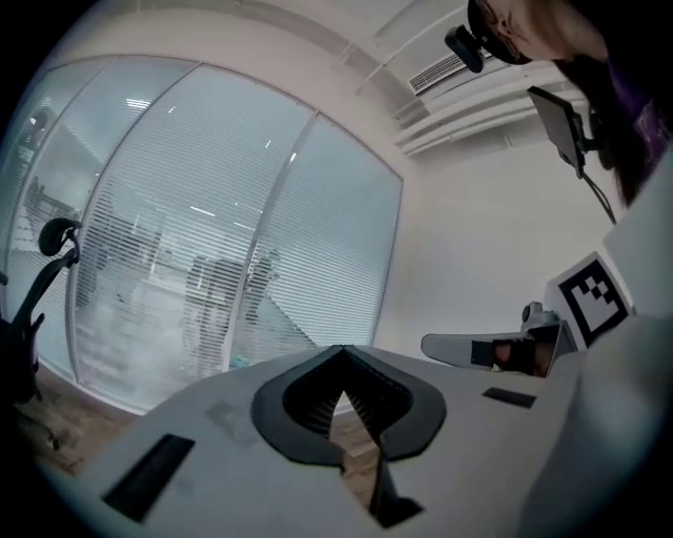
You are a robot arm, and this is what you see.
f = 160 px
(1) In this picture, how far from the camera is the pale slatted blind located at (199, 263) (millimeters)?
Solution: 681 mm.
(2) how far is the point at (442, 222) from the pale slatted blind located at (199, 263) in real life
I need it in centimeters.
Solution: 189.8 cm.
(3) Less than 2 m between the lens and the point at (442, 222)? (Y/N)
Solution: Y.
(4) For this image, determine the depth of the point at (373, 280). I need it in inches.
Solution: 52.2 in.
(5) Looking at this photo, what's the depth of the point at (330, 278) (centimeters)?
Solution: 110.9 cm.
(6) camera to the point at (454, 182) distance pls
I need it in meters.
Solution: 1.295 m.
